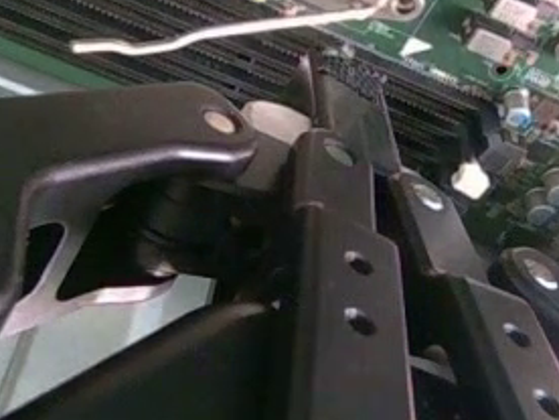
> Please report the distance between the lens and the point at (x=375, y=297). Tell me briefly.
Roughly 3.6 in.
> how about the point at (x=327, y=250), is it farther than 7 in from the camera
Answer yes or no.
No
> is the point at (x=211, y=205) further away than 10 in from cam
Answer yes or no.
No
> Find the depth of the point at (x=351, y=15). Tell me briefly.
7.4 in or so.
